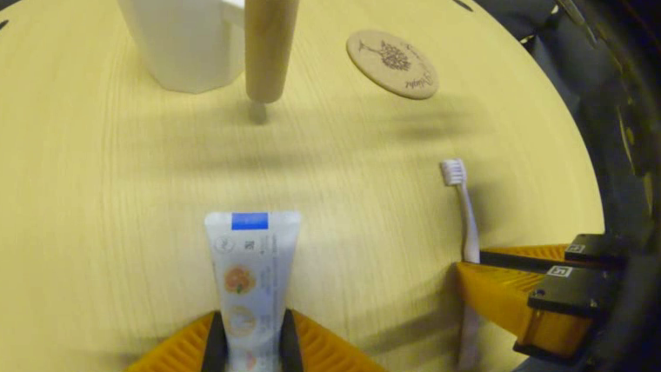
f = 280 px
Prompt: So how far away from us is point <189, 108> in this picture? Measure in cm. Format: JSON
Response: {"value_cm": 15.3}

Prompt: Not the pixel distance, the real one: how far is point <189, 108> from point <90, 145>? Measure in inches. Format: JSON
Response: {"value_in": 2.8}

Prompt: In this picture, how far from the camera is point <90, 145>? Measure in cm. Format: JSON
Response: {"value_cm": 12.3}

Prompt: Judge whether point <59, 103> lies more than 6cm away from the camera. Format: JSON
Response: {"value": true}

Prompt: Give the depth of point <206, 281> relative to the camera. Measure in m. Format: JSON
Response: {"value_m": 0.125}

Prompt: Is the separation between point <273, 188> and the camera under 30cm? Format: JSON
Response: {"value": true}

